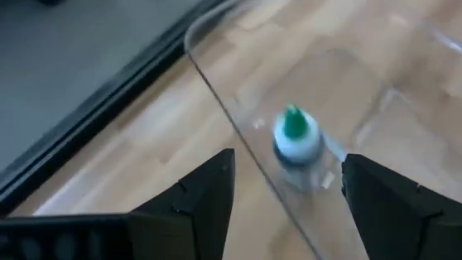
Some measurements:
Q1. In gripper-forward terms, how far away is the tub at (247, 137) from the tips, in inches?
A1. about 6.2 inches

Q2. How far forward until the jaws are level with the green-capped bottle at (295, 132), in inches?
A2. about 1.9 inches

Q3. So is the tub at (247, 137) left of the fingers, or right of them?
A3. left

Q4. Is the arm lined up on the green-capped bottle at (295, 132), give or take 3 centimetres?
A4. yes

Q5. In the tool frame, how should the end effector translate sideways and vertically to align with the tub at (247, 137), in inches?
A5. left: 1.2 inches and down: 2.4 inches

